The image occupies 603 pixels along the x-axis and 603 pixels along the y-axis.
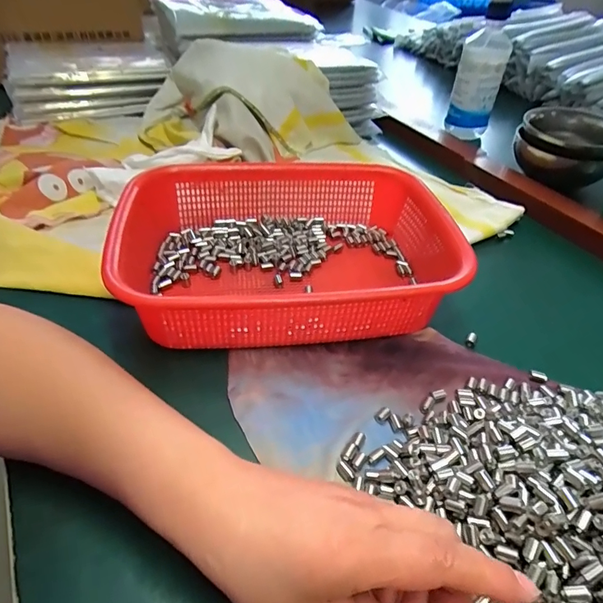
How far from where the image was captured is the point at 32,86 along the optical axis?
2.090 feet

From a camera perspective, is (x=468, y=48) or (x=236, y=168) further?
(x=468, y=48)

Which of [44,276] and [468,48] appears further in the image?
[468,48]

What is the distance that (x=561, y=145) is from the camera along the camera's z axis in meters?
0.560

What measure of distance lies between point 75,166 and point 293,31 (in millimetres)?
419

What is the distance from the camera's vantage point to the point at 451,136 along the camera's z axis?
2.437ft

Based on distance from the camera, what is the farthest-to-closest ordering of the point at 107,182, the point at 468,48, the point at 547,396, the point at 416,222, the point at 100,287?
1. the point at 468,48
2. the point at 107,182
3. the point at 416,222
4. the point at 100,287
5. the point at 547,396

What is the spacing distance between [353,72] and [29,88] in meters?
0.487

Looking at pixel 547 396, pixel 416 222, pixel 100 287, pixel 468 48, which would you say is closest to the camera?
pixel 547 396

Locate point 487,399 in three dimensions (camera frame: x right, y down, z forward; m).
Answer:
(0.140, 0.074, 0.327)

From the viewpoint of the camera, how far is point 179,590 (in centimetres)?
22.8

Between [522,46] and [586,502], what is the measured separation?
92.4 cm

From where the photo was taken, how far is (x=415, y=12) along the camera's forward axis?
2.162 meters

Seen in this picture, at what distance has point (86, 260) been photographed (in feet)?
1.339

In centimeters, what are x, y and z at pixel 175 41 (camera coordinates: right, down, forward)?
(-20.1, -41.4, 68.9)

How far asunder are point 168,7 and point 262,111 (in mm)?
356

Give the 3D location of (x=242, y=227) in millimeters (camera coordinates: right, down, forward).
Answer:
(-63, -79, 459)

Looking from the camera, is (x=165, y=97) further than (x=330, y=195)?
Yes

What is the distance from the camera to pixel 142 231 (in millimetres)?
423

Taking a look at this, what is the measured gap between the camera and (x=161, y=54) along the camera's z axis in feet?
2.451

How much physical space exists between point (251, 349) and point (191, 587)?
167mm

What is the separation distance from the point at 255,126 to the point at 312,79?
11.5 centimetres

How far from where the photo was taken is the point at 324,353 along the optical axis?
352mm
